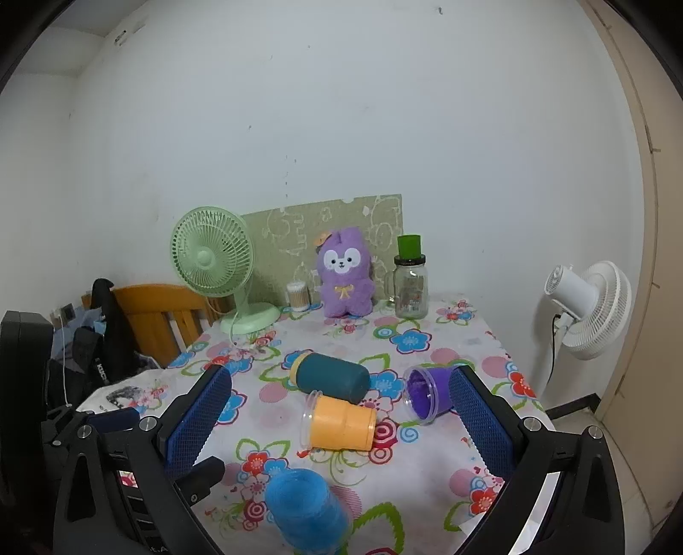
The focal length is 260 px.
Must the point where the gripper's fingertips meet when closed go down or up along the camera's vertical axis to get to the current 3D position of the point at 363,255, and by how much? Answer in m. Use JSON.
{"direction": "up", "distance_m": 0.127}

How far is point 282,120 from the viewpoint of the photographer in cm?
59.8

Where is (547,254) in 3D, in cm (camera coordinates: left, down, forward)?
(-64.6, -11.8, 62.2)

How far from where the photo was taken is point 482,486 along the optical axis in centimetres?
19.1

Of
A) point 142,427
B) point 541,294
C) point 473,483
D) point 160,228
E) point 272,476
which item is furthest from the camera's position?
point 160,228

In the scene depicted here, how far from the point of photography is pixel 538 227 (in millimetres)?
603

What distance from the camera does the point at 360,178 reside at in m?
0.637

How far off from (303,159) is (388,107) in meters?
0.269

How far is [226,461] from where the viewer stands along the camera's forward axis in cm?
26.8

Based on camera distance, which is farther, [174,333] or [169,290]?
[174,333]

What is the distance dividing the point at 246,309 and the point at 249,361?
21.4 centimetres

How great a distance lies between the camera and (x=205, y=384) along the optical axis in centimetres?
9.0

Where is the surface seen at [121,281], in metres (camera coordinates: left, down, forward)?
(0.932, -0.044, 0.840)

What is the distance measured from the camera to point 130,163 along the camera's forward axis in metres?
0.666

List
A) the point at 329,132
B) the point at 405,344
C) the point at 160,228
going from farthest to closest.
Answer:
the point at 160,228 > the point at 329,132 > the point at 405,344

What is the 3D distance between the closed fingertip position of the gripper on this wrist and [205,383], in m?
0.067

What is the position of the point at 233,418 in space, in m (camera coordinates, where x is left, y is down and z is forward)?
(0.163, 0.195, 0.350)

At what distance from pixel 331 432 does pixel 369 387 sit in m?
0.133

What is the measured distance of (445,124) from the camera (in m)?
0.554

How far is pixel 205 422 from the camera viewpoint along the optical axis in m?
0.080

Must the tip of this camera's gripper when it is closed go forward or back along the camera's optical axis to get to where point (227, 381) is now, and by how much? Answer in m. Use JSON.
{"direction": "back", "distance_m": 0.025}

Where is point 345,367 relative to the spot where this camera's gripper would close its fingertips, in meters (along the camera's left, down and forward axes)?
(-0.008, 0.072, 0.238)

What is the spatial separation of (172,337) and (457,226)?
3.509 feet

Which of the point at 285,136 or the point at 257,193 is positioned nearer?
the point at 285,136

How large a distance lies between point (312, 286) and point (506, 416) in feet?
2.293

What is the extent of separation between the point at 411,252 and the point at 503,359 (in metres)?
0.291

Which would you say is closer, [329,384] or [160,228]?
[329,384]
